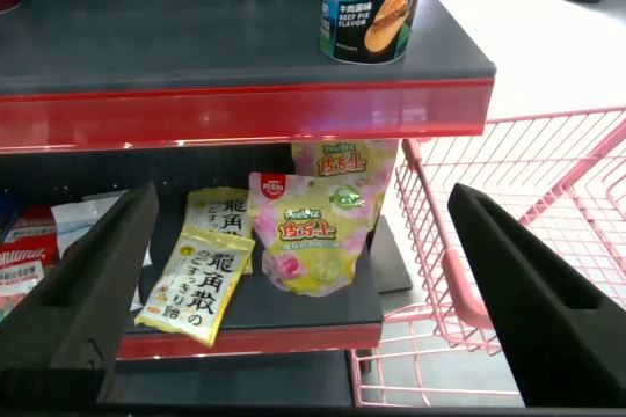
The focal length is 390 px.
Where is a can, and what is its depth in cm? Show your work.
Location: (364, 24)
Opposite edges: (320, 31), (410, 31)
Span in pixels = 410 - 320 = 90 px
Physical span: about 6.2 cm
Depth = focal length * physical span / span in pixels = 390 * 6.2 / 90 = 26.9 cm
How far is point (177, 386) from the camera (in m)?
0.899
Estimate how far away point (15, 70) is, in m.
0.280
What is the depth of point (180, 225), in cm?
71.3
